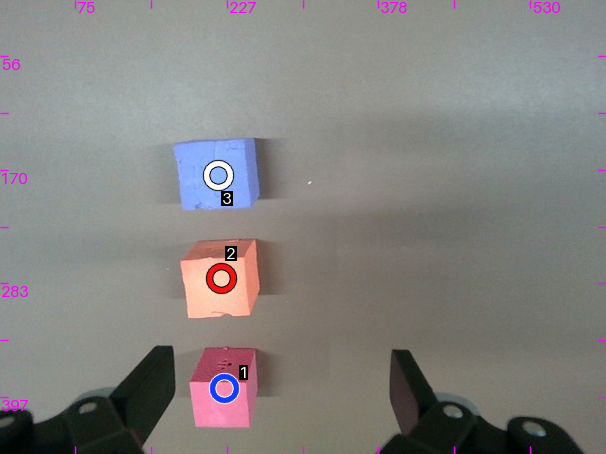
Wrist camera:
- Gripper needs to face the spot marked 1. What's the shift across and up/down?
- Left: 7.5 centimeters, down: 12.1 centimeters
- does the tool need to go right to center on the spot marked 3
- No
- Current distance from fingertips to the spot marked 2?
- 19.5 centimeters
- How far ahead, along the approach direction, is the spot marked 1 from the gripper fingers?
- 20.7 centimeters
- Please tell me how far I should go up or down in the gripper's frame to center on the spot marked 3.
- Up: 9.7 centimeters
